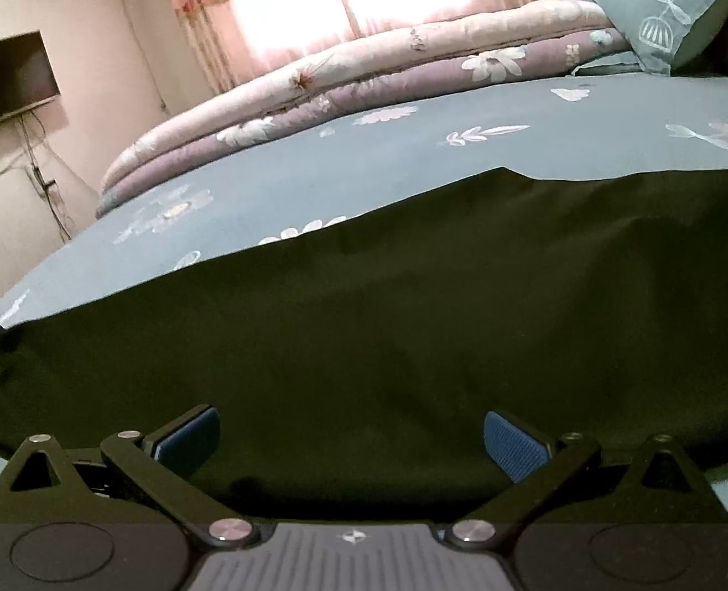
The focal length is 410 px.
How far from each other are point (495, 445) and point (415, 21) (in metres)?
2.520

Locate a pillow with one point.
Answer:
(660, 18)

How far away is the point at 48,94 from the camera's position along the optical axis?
1.376 metres

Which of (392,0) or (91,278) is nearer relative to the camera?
(91,278)

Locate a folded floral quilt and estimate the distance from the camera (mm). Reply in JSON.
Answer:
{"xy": [344, 84], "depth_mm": 1005}

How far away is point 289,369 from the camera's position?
0.214m

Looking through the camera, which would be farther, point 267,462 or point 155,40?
point 155,40

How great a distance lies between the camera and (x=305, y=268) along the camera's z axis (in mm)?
304

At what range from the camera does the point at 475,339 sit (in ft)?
0.614

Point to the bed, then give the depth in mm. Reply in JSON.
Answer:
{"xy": [422, 156], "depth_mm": 493}

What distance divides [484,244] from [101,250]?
2.456ft

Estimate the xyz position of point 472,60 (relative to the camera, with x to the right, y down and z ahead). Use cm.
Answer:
(27.1, -59.1, 88.7)

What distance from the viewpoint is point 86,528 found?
0.153 feet

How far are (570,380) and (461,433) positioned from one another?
50 millimetres

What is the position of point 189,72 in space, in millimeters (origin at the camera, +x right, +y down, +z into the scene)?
(-1168, -1531, 2322)

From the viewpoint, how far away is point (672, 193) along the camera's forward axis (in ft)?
0.691

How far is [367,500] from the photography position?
0.464 ft

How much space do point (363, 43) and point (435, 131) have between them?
556mm

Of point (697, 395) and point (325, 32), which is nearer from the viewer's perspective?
point (697, 395)

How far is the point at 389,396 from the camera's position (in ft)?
0.584
